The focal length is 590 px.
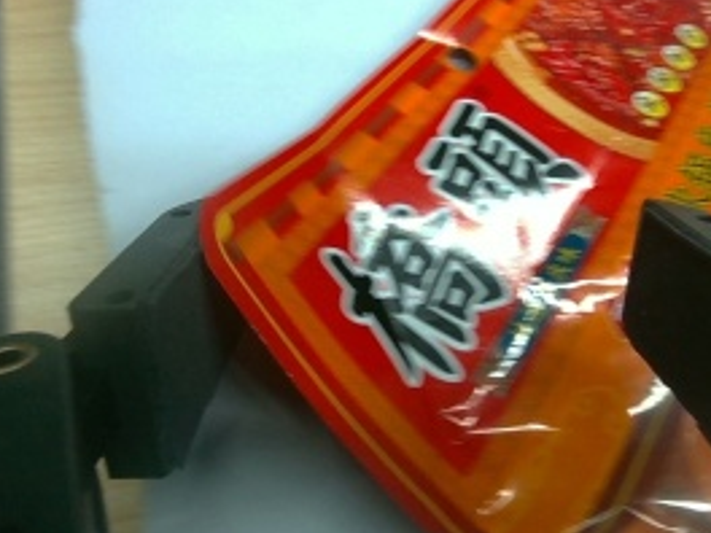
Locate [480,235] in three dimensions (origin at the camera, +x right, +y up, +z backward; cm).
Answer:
(2.6, 0.6, -11.7)

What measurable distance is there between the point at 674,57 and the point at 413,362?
0.378ft

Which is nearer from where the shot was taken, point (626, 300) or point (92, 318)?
point (92, 318)

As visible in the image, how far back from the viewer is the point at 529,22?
0.15 m

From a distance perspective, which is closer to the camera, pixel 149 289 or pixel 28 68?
pixel 149 289

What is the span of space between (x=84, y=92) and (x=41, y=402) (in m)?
0.08

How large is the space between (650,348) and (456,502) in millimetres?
40

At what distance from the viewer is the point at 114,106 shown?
120mm

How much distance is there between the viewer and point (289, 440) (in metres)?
0.10

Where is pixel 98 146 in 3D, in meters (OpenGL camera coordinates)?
(-0.049, 0.023, -0.116)

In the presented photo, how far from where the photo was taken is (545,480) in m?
0.10

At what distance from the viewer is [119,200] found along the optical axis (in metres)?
0.11

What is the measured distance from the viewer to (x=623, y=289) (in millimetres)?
115

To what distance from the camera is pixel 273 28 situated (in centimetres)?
13.7

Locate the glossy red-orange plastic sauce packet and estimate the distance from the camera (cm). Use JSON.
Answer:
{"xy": [475, 292], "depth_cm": 11.1}

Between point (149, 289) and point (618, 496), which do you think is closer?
point (149, 289)

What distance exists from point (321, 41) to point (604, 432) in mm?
105

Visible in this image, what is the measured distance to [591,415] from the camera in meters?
0.10
